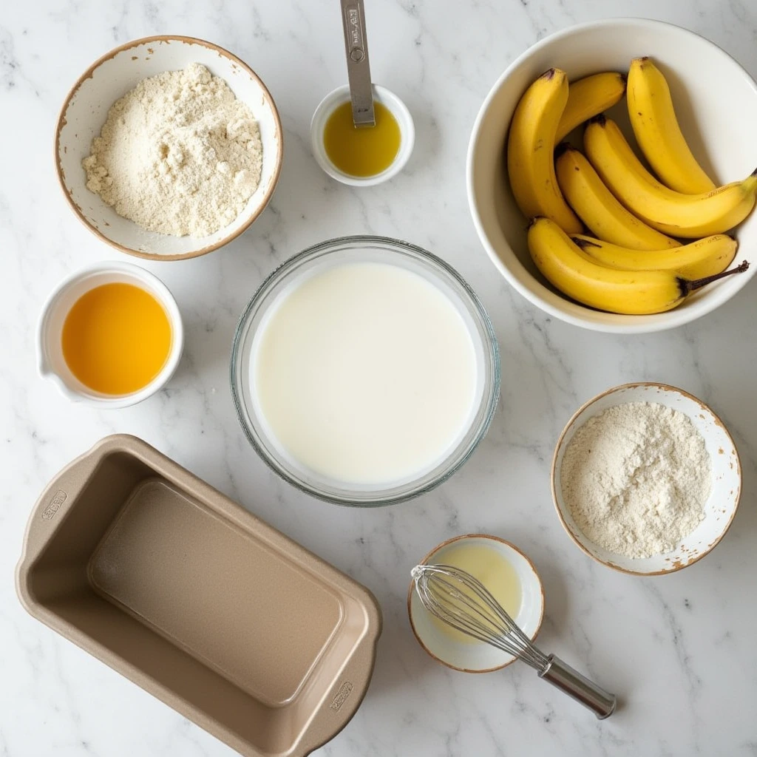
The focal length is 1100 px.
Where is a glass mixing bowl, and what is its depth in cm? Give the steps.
Pixel: (321, 263)
Opposite edges: (294, 483), (431, 254)
Span in the image = √((431 − 294)² + (483 − 254)²) = 267 px
Physical span ≈ 19.8 cm
Depth = focal length × physical span / span in the image = 1100 × 19.8 / 267 = 81.6 cm
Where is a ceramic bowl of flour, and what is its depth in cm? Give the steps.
Pixel: (94, 118)
Opposite edges: (83, 220), (234, 57)
Span in the image = √((234 − 83)² + (220 − 57)²) = 222 px
Physical span ≈ 16.4 cm
Depth = focal length × physical span / span in the image = 1100 × 16.4 / 222 = 81.3 cm
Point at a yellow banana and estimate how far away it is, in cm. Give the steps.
Pixel: (605, 279)
Opposite edges: (528, 250), (745, 270)
Span in the image = √((745 − 528)² + (270 − 250)²) = 218 px
Physical span ≈ 15.1 cm
Depth = focal length × physical span / span in the image = 1100 × 15.1 / 218 = 76.2 cm
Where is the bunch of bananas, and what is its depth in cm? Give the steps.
Pixel: (619, 194)
Opposite edges: (534, 83), (691, 289)
Span in the image = √((691 − 534)² + (289 − 83)²) = 259 px
Physical span ≈ 18.4 cm
Depth = focal length × physical span / span in the image = 1100 × 18.4 / 259 = 78.1 cm
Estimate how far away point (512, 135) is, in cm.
77.8
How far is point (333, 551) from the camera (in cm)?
84.2
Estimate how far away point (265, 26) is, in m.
0.85
